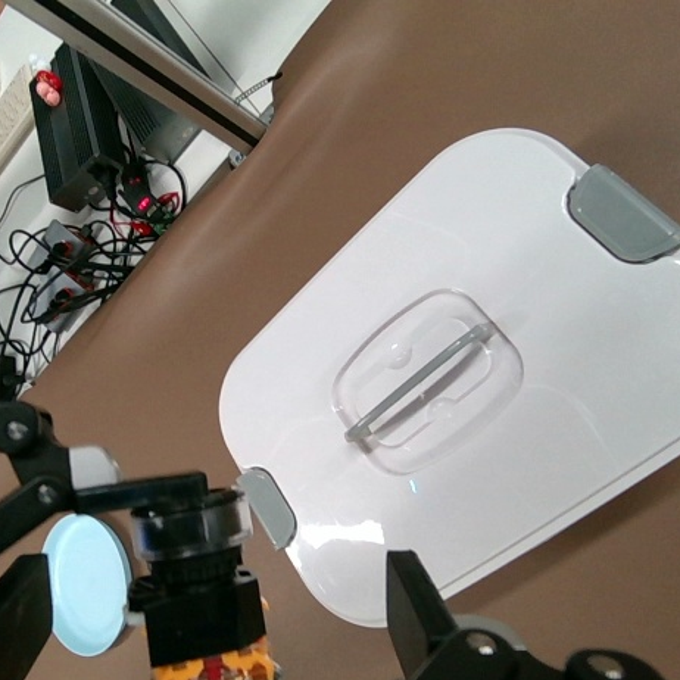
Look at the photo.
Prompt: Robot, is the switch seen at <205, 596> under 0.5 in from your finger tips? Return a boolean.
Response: false

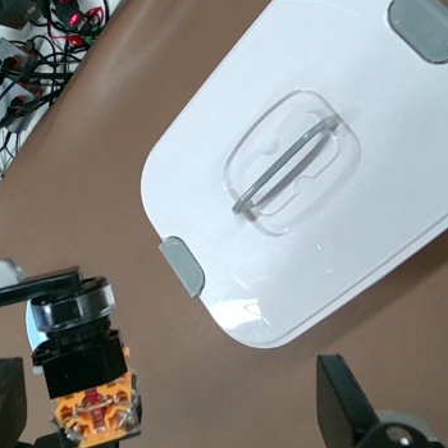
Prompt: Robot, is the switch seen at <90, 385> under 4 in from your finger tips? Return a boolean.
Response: true

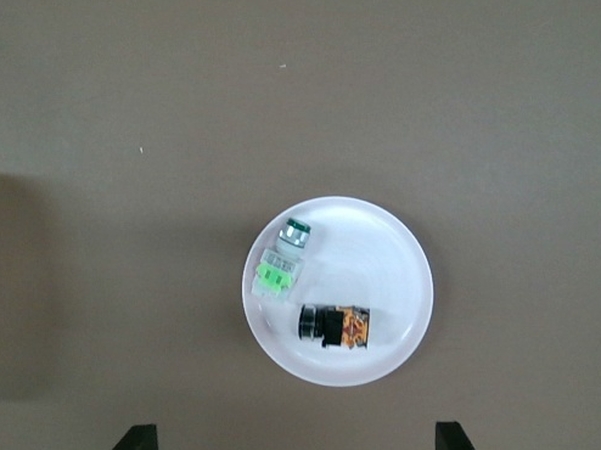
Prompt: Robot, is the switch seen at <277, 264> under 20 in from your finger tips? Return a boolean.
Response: true

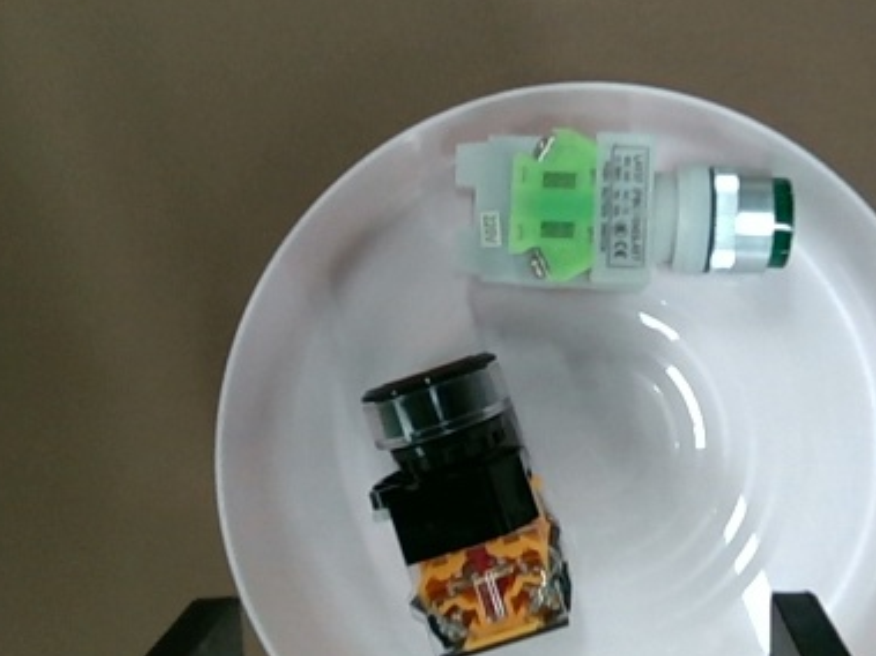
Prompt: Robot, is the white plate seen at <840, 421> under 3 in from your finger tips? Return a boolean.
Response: false

